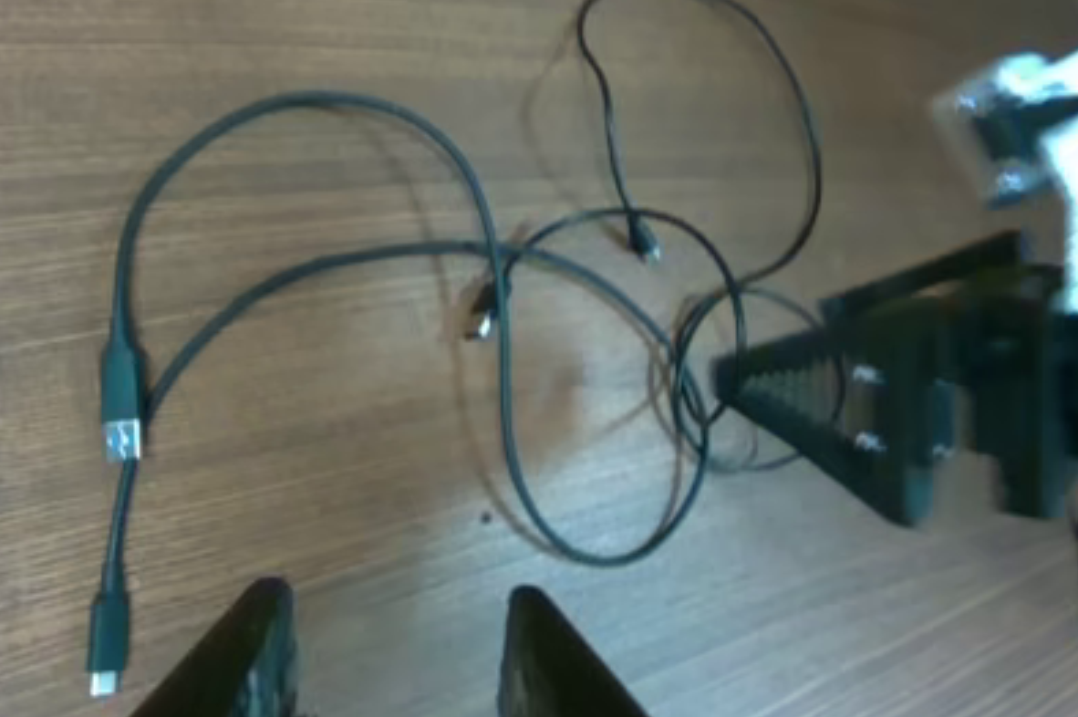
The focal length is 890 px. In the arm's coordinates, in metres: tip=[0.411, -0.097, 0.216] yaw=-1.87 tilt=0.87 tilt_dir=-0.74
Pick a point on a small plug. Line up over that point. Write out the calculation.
Small plug: pixel (108, 647)
Spot straight below the gripper: (84, 596)
Error right in the picture ≈ 0.009 m
Error up in the picture ≈ -0.016 m
Picture right, in the arm's axes = (cos(yaw), sin(yaw)) = (cos(-1.87), sin(-1.87)) = (-0.295, -0.956)
Picture up, in the arm's axes = (-sin(yaw), cos(yaw)) = (0.956, -0.295)
Move = error right · picture right + error up · picture up = 0.009 · (-0.295, -0.956) + (-0.016) · (0.956, -0.295) = (-0.018, -0.004) m
Goal = tip + move = (0.411, -0.097) + (-0.018, -0.004) = (0.393, -0.101) m
Length of the move = √((-0.018)² + (-0.004)²) = 0.018 m
Lined up to begin with (within 0.02 m)? 0.018 < 0.02, so yes
